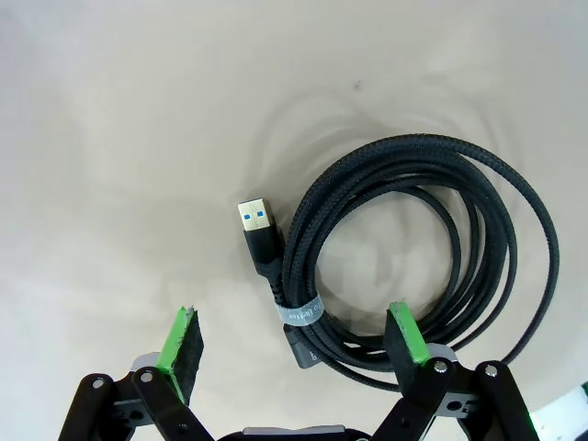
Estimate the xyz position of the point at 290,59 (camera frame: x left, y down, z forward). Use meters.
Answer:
(0.001, -0.067, 0.122)

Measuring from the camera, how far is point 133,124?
127 mm

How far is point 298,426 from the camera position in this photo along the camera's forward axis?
216mm

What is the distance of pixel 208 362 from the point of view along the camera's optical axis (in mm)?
182

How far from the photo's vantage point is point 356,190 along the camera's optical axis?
125 millimetres

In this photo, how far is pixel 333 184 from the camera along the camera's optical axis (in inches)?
4.78

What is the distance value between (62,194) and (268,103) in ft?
0.354

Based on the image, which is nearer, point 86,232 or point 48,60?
point 48,60

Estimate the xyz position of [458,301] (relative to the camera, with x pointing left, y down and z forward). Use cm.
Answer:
(-9.3, 4.1, 16.7)

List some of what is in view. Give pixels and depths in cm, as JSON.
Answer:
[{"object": "coil", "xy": [511, 240], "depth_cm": 13.3}, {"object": "blue-tipped USB plug", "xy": [258, 225], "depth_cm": 14.2}]

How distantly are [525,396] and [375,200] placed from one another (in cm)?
28.3

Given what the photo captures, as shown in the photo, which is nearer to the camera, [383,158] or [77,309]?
[383,158]

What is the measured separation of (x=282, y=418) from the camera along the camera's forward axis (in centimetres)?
21.0

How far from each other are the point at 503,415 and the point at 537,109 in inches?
5.90

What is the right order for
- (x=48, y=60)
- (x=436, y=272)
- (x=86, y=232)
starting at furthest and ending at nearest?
(x=436, y=272)
(x=86, y=232)
(x=48, y=60)

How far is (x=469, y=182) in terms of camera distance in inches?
4.96

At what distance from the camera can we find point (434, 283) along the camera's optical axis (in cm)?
17.1

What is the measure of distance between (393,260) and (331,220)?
5.2 centimetres
